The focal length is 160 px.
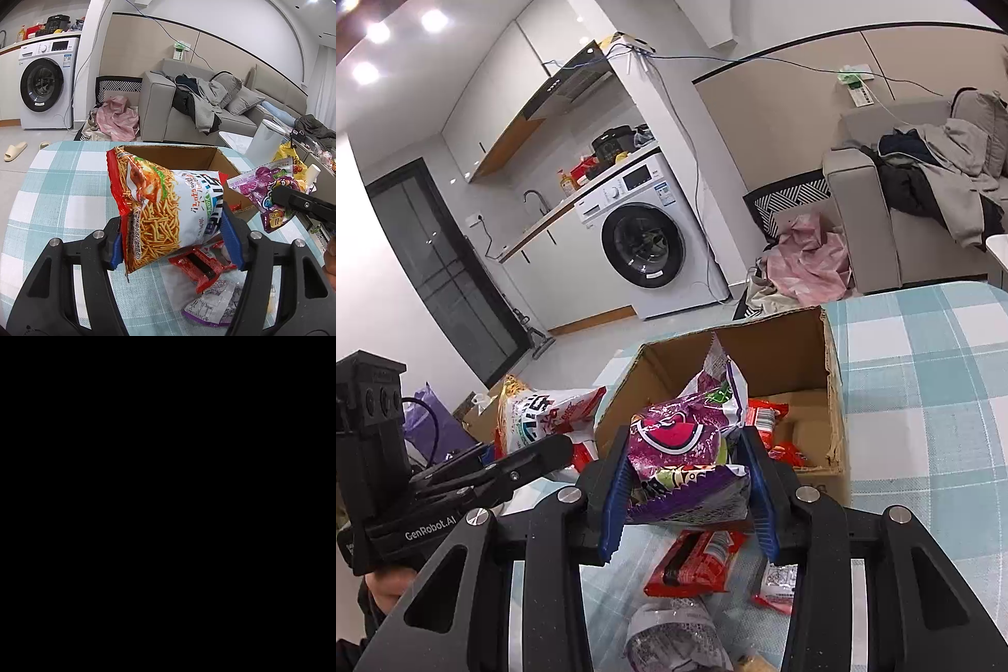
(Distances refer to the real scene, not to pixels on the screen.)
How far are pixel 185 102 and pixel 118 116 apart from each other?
69.6 centimetres

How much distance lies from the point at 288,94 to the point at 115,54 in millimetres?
2696

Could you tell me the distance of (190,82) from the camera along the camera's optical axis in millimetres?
1327

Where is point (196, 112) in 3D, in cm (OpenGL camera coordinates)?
(22.0, 43.4, -117.3)

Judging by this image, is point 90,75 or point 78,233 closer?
point 78,233

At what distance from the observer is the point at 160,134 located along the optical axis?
1295mm

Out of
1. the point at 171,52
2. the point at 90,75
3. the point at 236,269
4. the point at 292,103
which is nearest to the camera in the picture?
the point at 236,269

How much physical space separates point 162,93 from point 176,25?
3.539 ft

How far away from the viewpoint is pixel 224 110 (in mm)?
1524

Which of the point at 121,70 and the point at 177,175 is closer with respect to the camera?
the point at 177,175

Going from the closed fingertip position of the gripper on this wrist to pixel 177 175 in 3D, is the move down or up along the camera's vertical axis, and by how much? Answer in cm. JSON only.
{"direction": "up", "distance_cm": 2.5}

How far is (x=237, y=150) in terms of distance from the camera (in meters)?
0.793

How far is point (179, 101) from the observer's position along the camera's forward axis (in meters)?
1.126

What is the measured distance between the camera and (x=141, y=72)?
1560 mm

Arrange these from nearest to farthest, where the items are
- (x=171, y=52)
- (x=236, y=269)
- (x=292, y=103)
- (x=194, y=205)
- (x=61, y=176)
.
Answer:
(x=194, y=205) → (x=236, y=269) → (x=61, y=176) → (x=171, y=52) → (x=292, y=103)

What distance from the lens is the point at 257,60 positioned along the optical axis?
1606 mm

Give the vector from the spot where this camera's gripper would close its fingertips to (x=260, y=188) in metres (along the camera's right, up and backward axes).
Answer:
(0.092, 0.007, -0.019)

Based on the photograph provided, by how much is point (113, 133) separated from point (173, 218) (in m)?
1.237

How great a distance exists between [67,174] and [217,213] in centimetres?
33.1

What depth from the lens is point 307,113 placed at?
225.7 centimetres

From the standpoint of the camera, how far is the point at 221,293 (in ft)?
0.476

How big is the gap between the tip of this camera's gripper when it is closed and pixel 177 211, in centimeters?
4.3

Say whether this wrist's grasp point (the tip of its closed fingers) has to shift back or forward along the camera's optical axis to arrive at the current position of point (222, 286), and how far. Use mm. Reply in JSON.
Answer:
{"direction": "forward", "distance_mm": 26}

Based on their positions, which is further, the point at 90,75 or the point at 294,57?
the point at 294,57

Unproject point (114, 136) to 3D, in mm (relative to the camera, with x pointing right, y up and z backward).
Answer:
(-437, 246, -1211)

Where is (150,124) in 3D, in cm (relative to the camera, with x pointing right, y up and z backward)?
(-13.6, 34.0, -122.0)

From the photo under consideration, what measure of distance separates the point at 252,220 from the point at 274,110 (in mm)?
1981
